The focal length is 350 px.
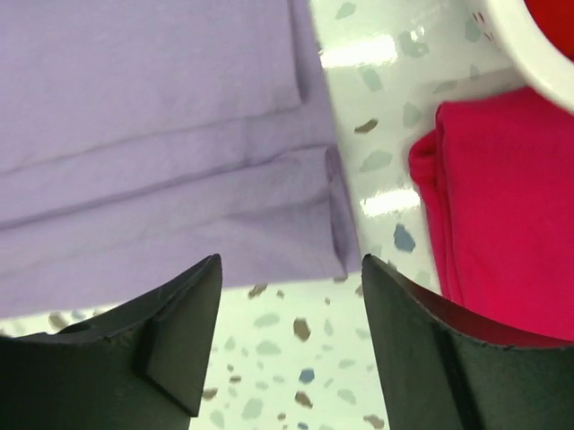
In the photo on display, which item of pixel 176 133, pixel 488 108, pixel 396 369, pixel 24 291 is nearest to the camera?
pixel 396 369

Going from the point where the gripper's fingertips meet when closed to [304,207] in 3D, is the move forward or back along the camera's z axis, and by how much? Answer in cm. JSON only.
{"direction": "forward", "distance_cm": 8.4}

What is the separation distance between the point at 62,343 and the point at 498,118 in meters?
0.192

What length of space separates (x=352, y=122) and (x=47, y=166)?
0.210m

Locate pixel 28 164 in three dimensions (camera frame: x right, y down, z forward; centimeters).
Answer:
(-18.5, -3.9, 24.3)

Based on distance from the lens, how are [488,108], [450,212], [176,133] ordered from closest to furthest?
1. [488,108]
2. [450,212]
3. [176,133]

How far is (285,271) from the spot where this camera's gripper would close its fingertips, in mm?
105

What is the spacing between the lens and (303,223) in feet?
0.780

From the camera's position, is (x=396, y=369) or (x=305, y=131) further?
(x=305, y=131)

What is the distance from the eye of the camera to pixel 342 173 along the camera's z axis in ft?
0.732

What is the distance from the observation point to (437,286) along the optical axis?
9.63 inches

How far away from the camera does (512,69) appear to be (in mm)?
193

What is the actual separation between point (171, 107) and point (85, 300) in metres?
0.173

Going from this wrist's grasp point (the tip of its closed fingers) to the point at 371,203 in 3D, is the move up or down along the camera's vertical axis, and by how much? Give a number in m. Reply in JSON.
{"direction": "up", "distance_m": 0.029}

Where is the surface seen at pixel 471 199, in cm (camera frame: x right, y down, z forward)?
(9.5, -1.1, 18.9)

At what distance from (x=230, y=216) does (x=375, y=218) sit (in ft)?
0.319

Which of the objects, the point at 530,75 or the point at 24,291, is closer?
the point at 530,75

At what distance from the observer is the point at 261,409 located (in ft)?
0.992

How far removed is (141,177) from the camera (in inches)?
9.36

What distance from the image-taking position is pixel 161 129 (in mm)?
225

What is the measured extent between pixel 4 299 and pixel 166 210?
0.171 metres

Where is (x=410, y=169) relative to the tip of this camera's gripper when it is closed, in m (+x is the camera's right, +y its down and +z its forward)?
(0.069, -0.048, 0.056)

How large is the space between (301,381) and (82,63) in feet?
0.903

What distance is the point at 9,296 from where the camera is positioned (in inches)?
11.19

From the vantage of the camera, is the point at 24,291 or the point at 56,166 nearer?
the point at 56,166

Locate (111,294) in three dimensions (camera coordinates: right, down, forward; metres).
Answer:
(-0.143, 0.058, 0.274)

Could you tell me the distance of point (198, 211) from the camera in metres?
0.242
